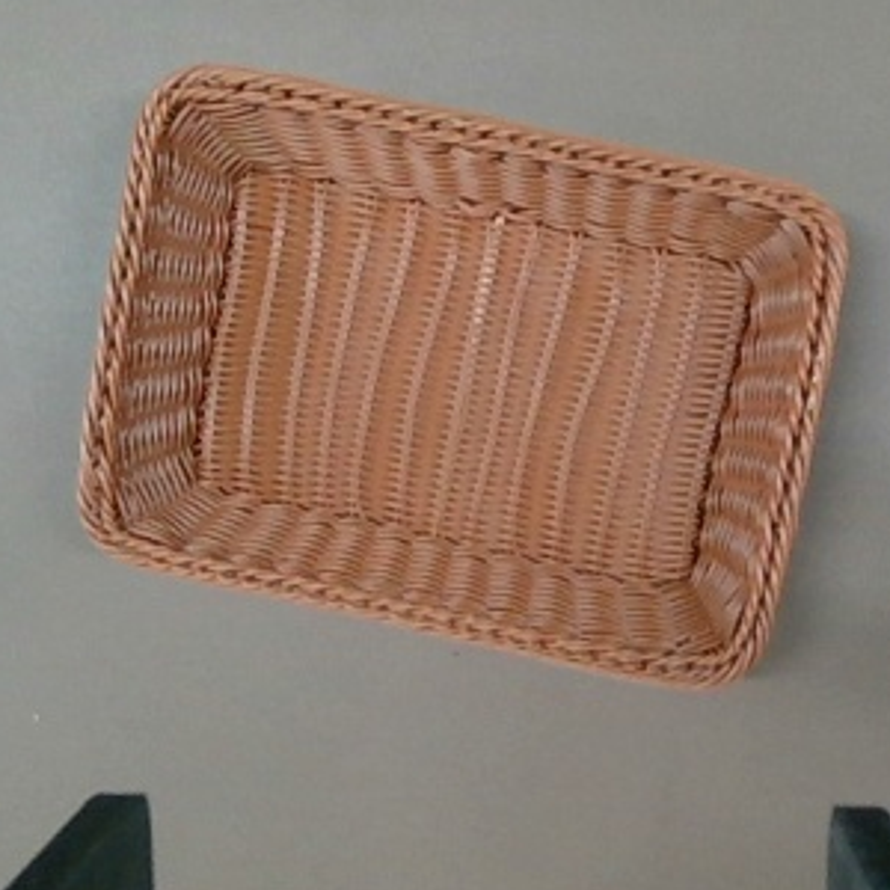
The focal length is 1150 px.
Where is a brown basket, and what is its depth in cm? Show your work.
Location: (446, 375)
Endpoints: (106, 303), (809, 450)
Size in the image = sqrt((809 - 106)**2 + (450 - 303)**2) = 718 px
Real size ~ 34.4 cm
Distance from the camera = focal length * real size / size in the image = 1150 * 34.4 / 718 = 55.1 cm
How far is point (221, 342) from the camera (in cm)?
61.0
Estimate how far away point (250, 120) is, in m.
0.56
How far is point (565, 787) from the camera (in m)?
0.62
